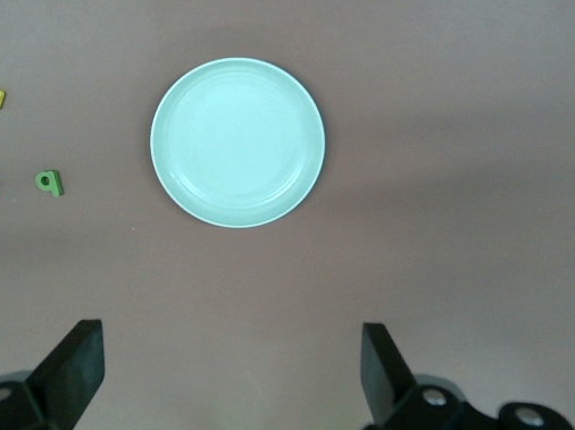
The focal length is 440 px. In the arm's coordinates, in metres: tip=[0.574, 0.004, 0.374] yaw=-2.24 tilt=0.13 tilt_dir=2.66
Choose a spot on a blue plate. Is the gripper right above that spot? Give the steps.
Blue plate: at (238, 137)
Where the gripper would land: (245, 149)
Gap right in the image ≈ -0.008 m
Gap up in the image ≈ 0.014 m
Image right, in the arm's axes = (cos(yaw), sin(yaw)) = (cos(-2.24), sin(-2.24)) = (-0.620, -0.784)
Image up, in the arm's axes = (-sin(yaw), cos(yaw)) = (0.784, -0.620)
Move = gap right × image right + gap up × image up = -0.008 × (-0.620, -0.784) + 0.014 × (0.784, -0.620) = (0.016, -0.002) m
Goal = tip + move = (0.574, 0.004) + (0.016, -0.002) = (0.590, 0.002) m
Distance to move = √(0.016² + (-0.002)²) = 0.016 m
Lined up (within 0.02 m)? 0.016 < 0.02, so yes
